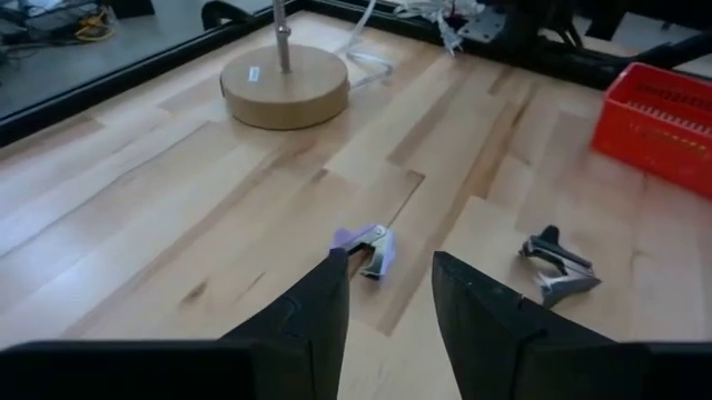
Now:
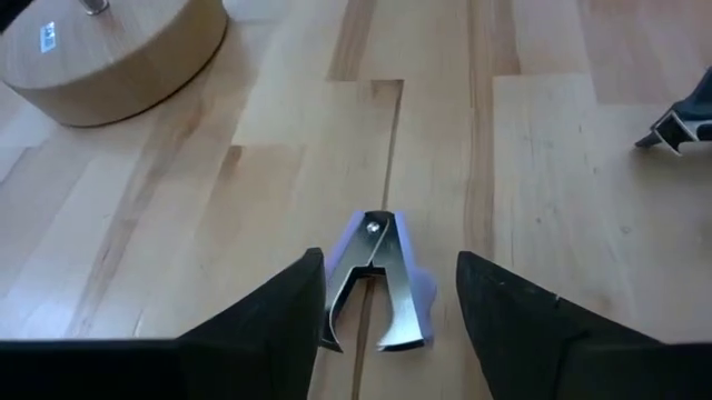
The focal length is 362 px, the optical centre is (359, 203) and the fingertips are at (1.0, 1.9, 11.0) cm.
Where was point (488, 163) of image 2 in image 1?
[446, 232]
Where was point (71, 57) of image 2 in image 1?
[262, 90]
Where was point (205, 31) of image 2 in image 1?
[334, 106]
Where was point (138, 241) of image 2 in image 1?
[256, 192]
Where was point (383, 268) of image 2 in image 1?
[375, 247]
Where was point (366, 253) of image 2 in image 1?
[370, 239]
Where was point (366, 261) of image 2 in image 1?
[368, 242]
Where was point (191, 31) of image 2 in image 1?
[328, 103]
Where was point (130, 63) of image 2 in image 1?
[290, 106]
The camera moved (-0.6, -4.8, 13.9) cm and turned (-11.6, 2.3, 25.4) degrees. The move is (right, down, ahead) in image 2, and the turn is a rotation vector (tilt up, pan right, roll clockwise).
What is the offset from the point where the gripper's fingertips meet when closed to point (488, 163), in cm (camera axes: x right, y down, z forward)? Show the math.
In image 1: (446, 232)
Lens distortion: small
Corrected for the turn = (446, 232) rotated by (11.6, -2.3, -25.4) degrees = (420, 124)
Disparity in x = 420 - 488 = -68 px
Pixels from centre = 420 - 359 = 61 px
Depth = (focal length · move right - pixels from centre · move ahead) / disparity = (362 · (-0.6) - 61 · 13.9) / (-68) = (-217.2 - 847.9) / (-68) = -1065.1 / (-68) = 15.7 cm
Right of the camera = (x - centre x) · depth / focal length = (488 - 359) · 15.7 / 362 = 5.6 cm
Down from the camera = (y - centre y) · depth / focal length = (163 - 203) · 15.7 / 362 = -1.7 cm
From the fingertips = (right, down, depth) - fingertips = (5.6, -1.7, 15.7) - (1.0, 1.9, 11.0) = (4.6, -3.6, 4.7) cm
If I closed now, would that point be between the fingertips? no
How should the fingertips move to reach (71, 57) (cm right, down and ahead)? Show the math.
In image 1: (262, 90)
Lens distortion: small
Corrected for the turn = (262, 90) rotated by (11.6, -2.3, -25.4) degrees = (179, 66)
Disparity in x = 179 - 71 = 108 px
Pixels from centre = 179 - 359 = -180 px
Depth = (focal length · move right - pixels from centre · move ahead) / disparity = (362 · (-0.6) - (-180) · 13.9) / 108 = (-217.2 - (-2502)) / 108 = 2284.8 / 108 = 21.2 cm
Right of the camera ≈ -17.1 cm
Down from the camera ≈ -8.7 cm
From the fingertips = (right, down, depth) - fingertips = (-17.1, -8.7, 21.2) - (1.0, 1.9, 11.0) = (-18.1, -10.6, 10.2) cm
If I closed now, would that point be between the fingertips? no
